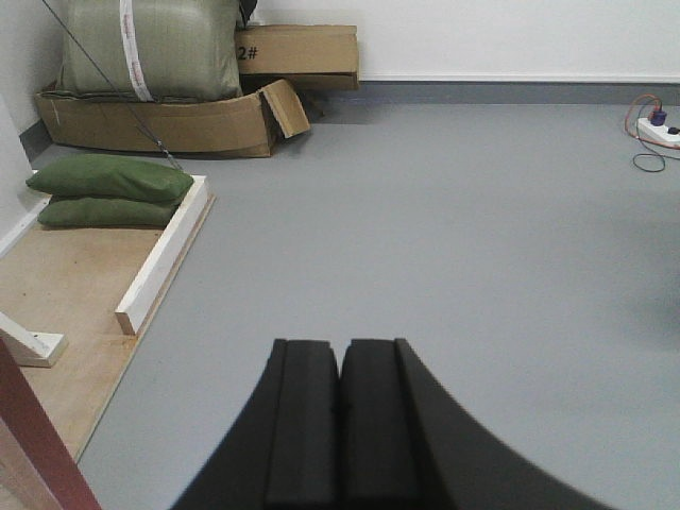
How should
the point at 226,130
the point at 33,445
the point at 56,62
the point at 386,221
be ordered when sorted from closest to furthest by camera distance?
the point at 33,445, the point at 386,221, the point at 226,130, the point at 56,62

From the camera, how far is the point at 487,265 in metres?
1.558

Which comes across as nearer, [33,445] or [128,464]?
[33,445]

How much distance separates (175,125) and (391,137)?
0.882m

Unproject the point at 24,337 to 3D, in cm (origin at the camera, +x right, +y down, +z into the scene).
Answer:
(-74.1, 23.2, 124.6)

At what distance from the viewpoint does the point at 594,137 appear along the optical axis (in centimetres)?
219.3

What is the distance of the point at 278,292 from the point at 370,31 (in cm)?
143.1

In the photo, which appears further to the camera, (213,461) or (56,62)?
(56,62)

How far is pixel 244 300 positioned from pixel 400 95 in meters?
1.476

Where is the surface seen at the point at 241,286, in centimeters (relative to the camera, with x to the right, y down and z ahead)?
(-28.0, 13.7, 150.7)

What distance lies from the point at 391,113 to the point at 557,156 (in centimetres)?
76.5

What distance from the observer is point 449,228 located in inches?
67.25

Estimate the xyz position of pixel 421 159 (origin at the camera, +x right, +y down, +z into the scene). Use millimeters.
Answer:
(325, -314, 2082)

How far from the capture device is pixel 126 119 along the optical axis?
204.7 cm

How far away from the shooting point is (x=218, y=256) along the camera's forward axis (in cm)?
162.2

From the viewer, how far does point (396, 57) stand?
2426mm

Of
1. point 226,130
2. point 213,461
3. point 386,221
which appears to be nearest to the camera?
point 213,461

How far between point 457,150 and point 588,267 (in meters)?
0.786

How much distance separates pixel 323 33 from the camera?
217.0 cm

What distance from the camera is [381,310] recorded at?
4.628 ft

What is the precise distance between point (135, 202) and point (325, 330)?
2.554ft

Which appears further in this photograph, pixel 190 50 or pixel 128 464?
pixel 190 50

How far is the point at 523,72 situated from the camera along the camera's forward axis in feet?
7.918
